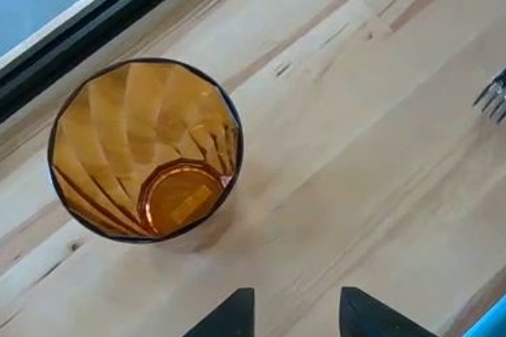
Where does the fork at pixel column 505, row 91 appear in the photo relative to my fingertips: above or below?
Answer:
Above.
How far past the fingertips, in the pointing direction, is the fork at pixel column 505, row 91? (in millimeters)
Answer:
About 244mm.
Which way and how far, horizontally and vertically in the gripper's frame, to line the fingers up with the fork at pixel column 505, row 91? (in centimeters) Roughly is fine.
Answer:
Right: 17cm / up: 5cm.
